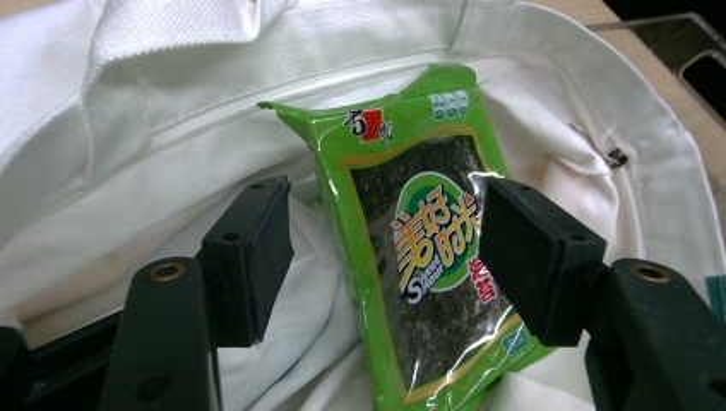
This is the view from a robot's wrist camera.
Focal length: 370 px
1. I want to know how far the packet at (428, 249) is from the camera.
About 152 mm
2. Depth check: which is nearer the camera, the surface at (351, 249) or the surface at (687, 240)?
The surface at (351, 249)
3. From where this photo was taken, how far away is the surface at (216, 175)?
About 142 mm
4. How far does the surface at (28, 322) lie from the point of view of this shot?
About 128 mm
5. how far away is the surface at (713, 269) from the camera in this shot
About 149 mm
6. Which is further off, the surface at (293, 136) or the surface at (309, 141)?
The surface at (293, 136)
